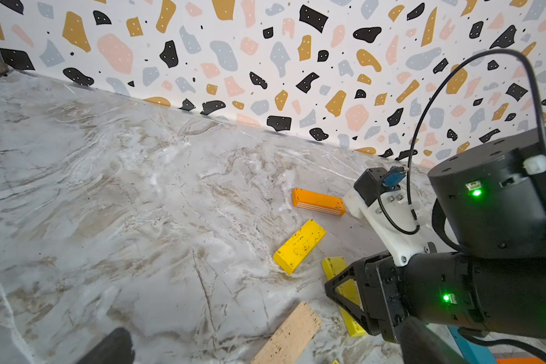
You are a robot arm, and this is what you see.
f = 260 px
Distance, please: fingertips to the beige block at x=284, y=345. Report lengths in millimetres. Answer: About 180 mm from the beige block at x=284, y=345.
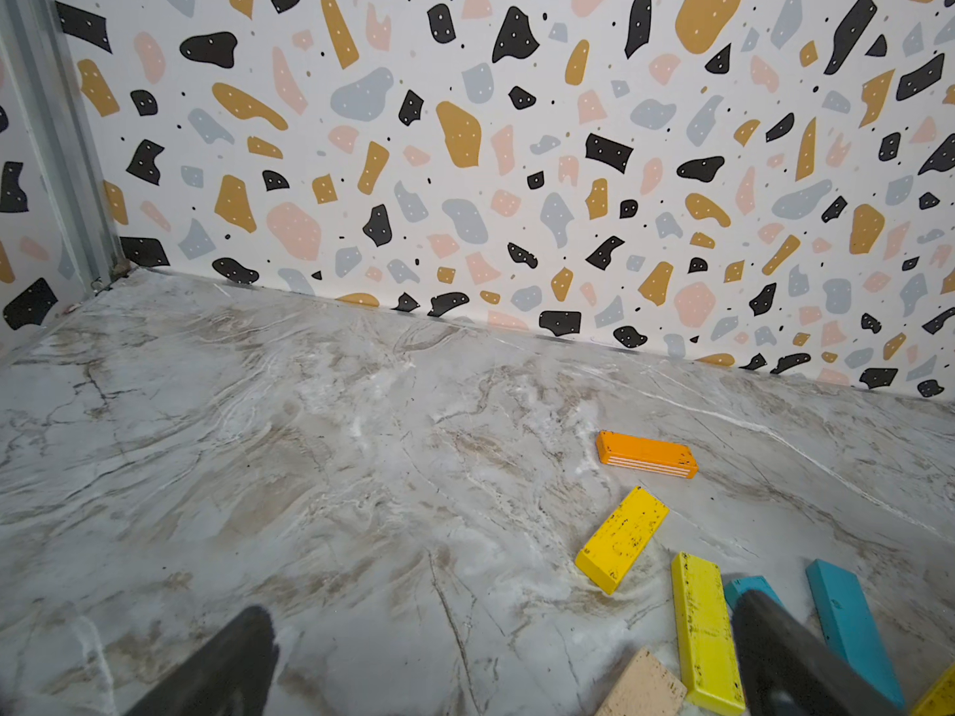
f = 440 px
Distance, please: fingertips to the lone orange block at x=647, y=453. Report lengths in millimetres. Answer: About 328 mm from the lone orange block at x=647, y=453.
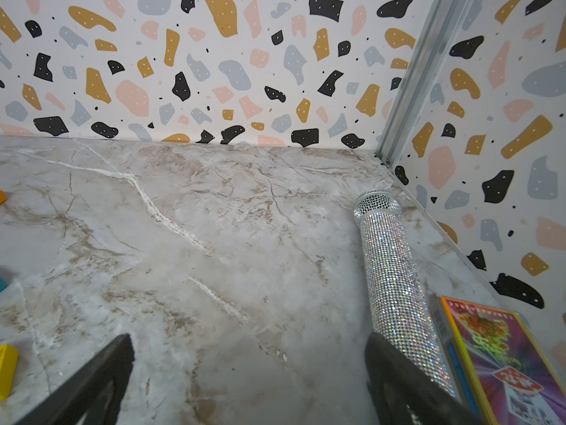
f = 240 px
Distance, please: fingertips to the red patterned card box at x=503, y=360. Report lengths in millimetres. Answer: About 195 mm from the red patterned card box at x=503, y=360.
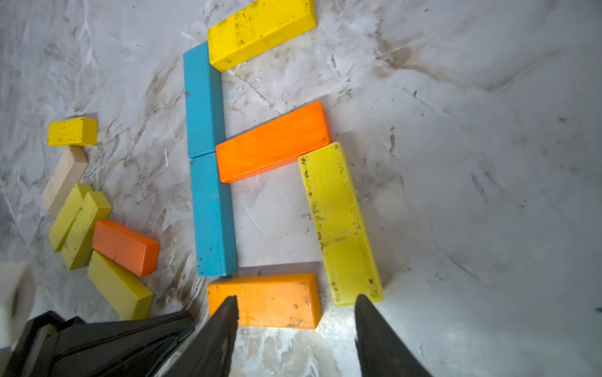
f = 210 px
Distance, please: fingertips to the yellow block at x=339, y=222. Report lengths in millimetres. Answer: About 51 mm from the yellow block at x=339, y=222.
